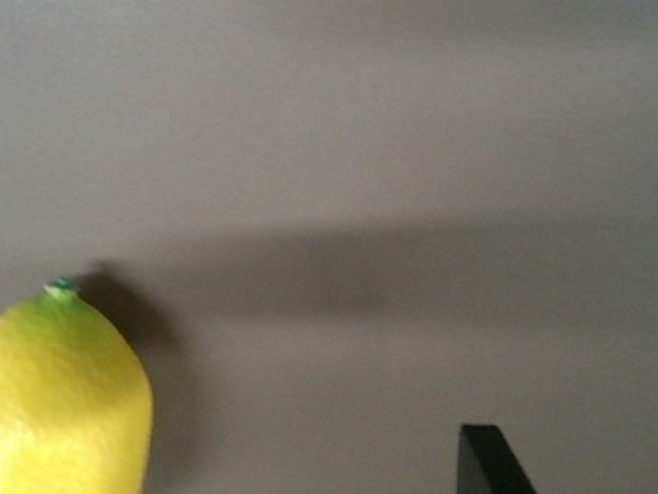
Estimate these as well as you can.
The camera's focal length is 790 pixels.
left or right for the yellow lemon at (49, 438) Left.
